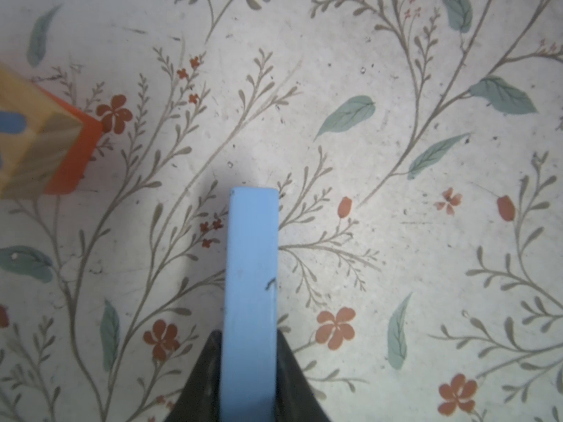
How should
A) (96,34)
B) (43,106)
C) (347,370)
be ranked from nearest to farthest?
1. (43,106)
2. (96,34)
3. (347,370)

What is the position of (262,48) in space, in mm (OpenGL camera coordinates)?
(-8, 61, -95)

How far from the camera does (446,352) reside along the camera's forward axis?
116 mm

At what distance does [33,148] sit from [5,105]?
12mm

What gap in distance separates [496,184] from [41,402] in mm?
212

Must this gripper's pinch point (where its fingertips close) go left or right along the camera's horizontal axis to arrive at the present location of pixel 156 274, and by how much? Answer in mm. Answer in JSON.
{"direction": "left", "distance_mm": 38}

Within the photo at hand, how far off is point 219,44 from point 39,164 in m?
0.075

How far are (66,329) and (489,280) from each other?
0.596ft

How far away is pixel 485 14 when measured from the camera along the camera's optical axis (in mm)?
110

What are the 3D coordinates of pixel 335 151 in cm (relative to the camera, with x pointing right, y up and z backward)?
(2.1, 2.3, -10.2)

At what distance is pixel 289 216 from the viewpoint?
3.95 inches

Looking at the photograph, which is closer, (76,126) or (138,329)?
(76,126)

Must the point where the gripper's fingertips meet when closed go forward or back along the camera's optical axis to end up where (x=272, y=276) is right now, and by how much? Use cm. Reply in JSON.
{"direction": "back", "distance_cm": 2.2}

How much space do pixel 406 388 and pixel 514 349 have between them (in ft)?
0.167

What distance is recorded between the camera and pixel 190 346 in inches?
3.78

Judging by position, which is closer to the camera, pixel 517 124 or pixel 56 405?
pixel 56 405

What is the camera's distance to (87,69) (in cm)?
8.3

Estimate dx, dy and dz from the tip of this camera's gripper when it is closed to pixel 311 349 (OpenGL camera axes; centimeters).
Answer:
(2.6, -0.6, -1.2)

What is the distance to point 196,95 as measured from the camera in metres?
0.091

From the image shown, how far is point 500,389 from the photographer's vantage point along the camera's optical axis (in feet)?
0.398

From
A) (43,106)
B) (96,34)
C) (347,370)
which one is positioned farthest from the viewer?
(347,370)

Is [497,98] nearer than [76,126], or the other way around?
[76,126]

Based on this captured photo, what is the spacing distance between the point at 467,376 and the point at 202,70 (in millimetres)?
168

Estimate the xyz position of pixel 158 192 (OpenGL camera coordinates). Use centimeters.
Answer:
(-5.0, 0.7, -9.0)

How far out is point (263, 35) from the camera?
9.5cm

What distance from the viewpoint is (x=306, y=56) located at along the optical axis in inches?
3.86

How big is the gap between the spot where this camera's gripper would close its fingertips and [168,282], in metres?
0.040
